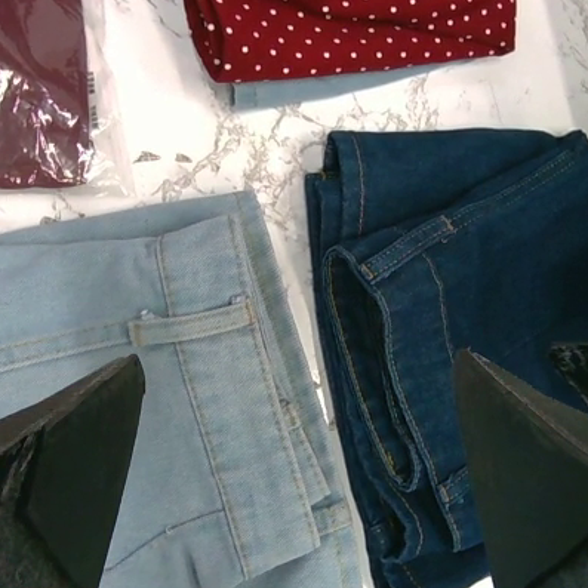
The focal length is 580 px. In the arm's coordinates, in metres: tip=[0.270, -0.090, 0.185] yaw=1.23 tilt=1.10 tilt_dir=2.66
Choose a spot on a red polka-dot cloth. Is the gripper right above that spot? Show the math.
Red polka-dot cloth: pixel (357, 2)
Going straight down, the gripper lands at: (220, 385)
Offset right in the picture ≈ 0.068 m
Offset up in the picture ≈ 0.210 m
Picture right, in the arm's axes = (cos(yaw), sin(yaw)) = (cos(1.23), sin(1.23)) = (0.334, 0.942)
Picture up, in the arm's axes = (-sin(yaw), cos(yaw)) = (-0.942, 0.334)
Move = offset right × picture right + offset up × picture up = 0.068 × (0.334, 0.942) + 0.210 × (-0.942, 0.334) = (-0.175, 0.134) m
New position = tip + move = (0.270, -0.090) + (-0.175, 0.134) = (0.095, 0.044) m
Length of the move = √((-0.175)² + 0.134²) = 0.220 m
Lined up (within 0.02 m)? 0.220 ≥ 0.02, so no
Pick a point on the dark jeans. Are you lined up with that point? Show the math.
Dark jeans: pixel (479, 239)
Going straight down, the gripper lands at: (220, 385)
Offset right in the picture ≈ 0.138 m
Offset up in the picture ≈ 0.080 m
Picture right, in the arm's axes = (cos(yaw), sin(yaw)) = (cos(1.23), sin(1.23)) = (0.334, 0.942)
Picture up, in the arm's axes = (-sin(yaw), cos(yaw)) = (-0.942, 0.334)
Move = offset right × picture right + offset up × picture up = 0.138 × (0.334, 0.942) + 0.080 × (-0.942, 0.334) = (-0.029, 0.157) m
New position = tip + move = (0.270, -0.090) + (-0.029, 0.157) = (0.241, 0.067) m
Length of the move = √((-0.029)² + 0.157²) = 0.160 m
Lined up (within 0.02 m)? 0.160 ≥ 0.02, so no
